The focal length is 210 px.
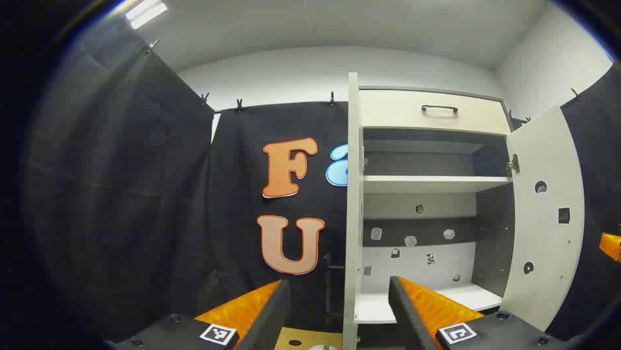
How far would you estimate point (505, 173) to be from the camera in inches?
17.57

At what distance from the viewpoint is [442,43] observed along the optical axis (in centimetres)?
140.0

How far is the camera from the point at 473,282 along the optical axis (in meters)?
0.566

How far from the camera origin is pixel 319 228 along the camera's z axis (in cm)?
95.2

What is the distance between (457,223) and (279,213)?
81.5cm

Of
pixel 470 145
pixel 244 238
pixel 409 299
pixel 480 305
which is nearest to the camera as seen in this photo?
pixel 409 299

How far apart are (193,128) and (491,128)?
1269 millimetres

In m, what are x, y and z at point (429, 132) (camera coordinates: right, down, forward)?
(0.353, -0.152, 0.549)

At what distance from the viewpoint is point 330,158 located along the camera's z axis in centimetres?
101.8

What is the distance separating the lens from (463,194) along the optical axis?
0.691m

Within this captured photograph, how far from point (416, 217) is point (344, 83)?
56.32 inches

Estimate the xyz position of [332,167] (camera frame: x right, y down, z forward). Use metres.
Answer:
(0.107, -0.043, 1.005)

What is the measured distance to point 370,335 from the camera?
552 millimetres

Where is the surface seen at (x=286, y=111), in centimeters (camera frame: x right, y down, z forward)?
(-14.3, -39.9, 112.5)

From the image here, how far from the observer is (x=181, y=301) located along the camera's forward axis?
2.140ft

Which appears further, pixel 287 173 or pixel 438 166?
pixel 287 173

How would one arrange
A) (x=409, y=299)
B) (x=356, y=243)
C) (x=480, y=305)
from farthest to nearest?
(x=480, y=305)
(x=356, y=243)
(x=409, y=299)

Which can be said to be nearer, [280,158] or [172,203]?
[172,203]

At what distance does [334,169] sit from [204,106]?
823 mm

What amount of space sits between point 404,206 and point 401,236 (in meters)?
0.134

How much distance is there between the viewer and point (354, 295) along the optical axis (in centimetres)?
22.5

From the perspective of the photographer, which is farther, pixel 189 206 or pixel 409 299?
pixel 189 206

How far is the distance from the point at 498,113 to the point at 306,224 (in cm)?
96.1
